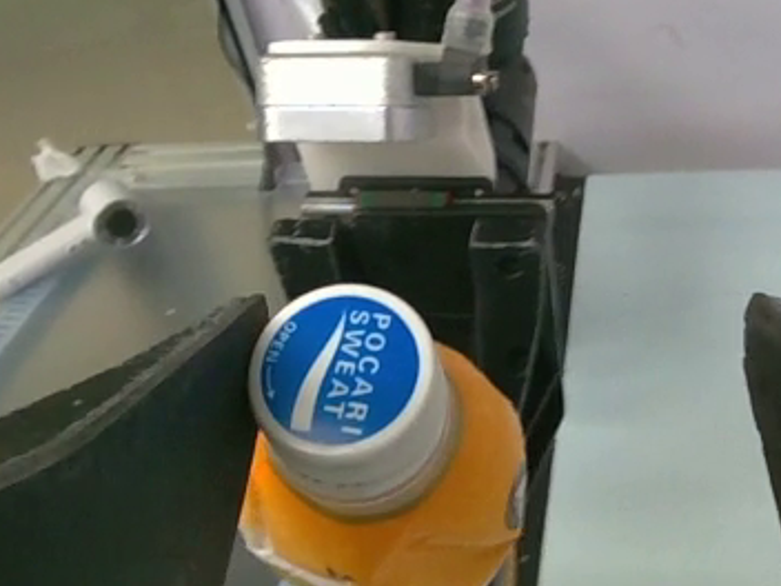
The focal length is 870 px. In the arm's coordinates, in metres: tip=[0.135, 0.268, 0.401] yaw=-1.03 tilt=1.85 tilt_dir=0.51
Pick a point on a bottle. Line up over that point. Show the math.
Bottle: at (387, 491)
Spot straight below the gripper: below the image
Gap right in the image: about -0.023 m
Gap up in the image: about -0.020 m, after correcting for the viewing angle (in raw pixels, the point is above the landing spot)
Image right, in the arm's axes = (cos(yaw), sin(yaw)) = (cos(-1.03), sin(-1.03)) = (0.515, -0.857)
Image up, in the arm's axes = (-sin(yaw), cos(yaw)) = (0.857, 0.515)
Move = gap right * image right + gap up * image up = -0.023 * (0.515, -0.857) + (-0.020) * (0.857, 0.515) = (-0.029, 0.009) m
Goal = tip + move = (0.135, 0.268) + (-0.029, 0.009) = (0.106, 0.277) m
Length of the move = sqrt((-0.029)^2 + 0.009^2) = 0.030 m
Already lined up (within 0.02 m)? 0.030 >= 0.02, so no
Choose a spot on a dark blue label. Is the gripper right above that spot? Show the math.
Dark blue label: at (342, 362)
Spot straight below the gripper: below the image
Gap right in the image: about -0.026 m
Gap up in the image: about -0.012 m, after correcting for the viewing angle (in raw pixels, the point is above the landing spot)
Image right, in the arm's axes = (cos(yaw), sin(yaw)) = (cos(-1.03), sin(-1.03)) = (0.515, -0.857)
Image up, in the arm's axes = (-sin(yaw), cos(yaw)) = (0.857, 0.515)
Move = gap right * image right + gap up * image up = -0.026 * (0.515, -0.857) + (-0.012) * (0.857, 0.515) = (-0.024, 0.016) m
Goal = tip + move = (0.135, 0.268) + (-0.024, 0.016) = (0.111, 0.284) m
Length of the move = sqrt((-0.024)^2 + 0.016^2) = 0.029 m
Lined up (within 0.02 m)? 0.029 >= 0.02, so no
